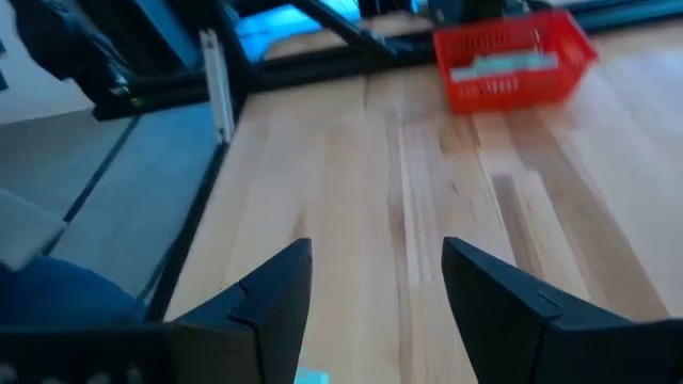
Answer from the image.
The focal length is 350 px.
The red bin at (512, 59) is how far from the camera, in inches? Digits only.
17
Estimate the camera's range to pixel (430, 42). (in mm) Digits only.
496
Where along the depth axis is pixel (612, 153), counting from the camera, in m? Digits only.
0.33
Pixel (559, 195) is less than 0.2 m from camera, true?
no
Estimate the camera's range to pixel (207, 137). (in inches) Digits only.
22
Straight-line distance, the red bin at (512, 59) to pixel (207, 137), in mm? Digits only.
459
